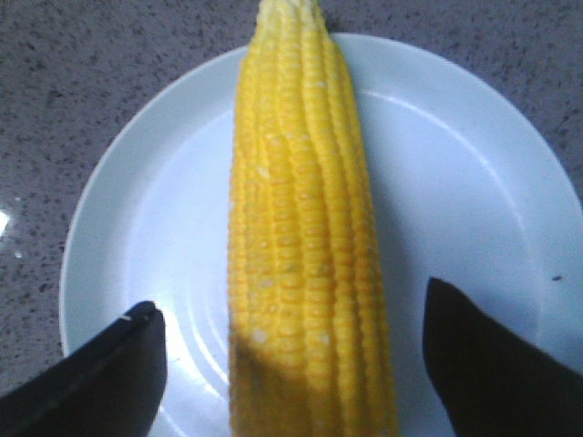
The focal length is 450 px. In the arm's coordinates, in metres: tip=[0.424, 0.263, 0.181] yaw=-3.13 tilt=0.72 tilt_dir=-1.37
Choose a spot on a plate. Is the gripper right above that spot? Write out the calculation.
Plate: pixel (478, 207)
Going straight down, the gripper lands at: (304, 333)
Offset right in the image ≈ 0.061 m
Offset up in the image ≈ 0.046 m
Image right, in the arm's axes = (cos(yaw), sin(yaw)) = (cos(-3.13), sin(-3.13)) = (-1.000, -0.012)
Image up, in the arm's axes = (-sin(yaw), cos(yaw)) = (0.012, -1.000)
Move = offset right × image right + offset up × image up = 0.061 × (-1.000, -0.012) + 0.046 × (0.012, -1.000) = (-0.060, -0.047) m
Goal = tip + move = (0.424, 0.263) + (-0.060, -0.047) = (0.364, 0.216) m
Distance to move = √((-0.060)² + (-0.047)²) = 0.076 m
Lined up (within 0.02 m)? 0.076 ≥ 0.02, so no
